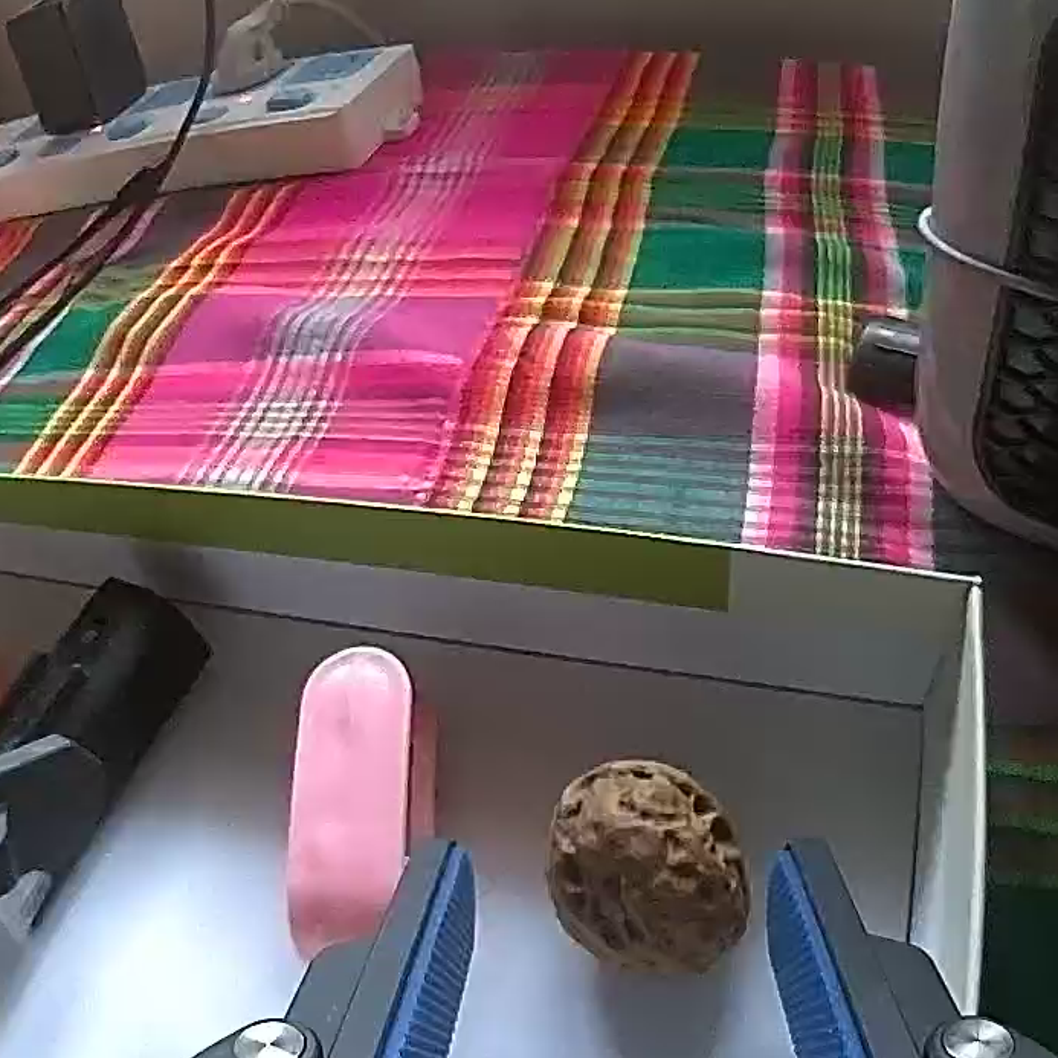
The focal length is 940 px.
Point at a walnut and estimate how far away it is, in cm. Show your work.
Position in the image: (648, 869)
Edge pixels: (647, 761), (647, 970)
Span in pixels = 970 − 761 = 209 px
True span ≈ 2.9 cm
Distance = focal length × true span ÷ span in pixels = 940 × 2.9 ÷ 209 = 13.0 cm
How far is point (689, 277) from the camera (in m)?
0.244
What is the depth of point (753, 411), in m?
0.202
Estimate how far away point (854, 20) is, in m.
0.373
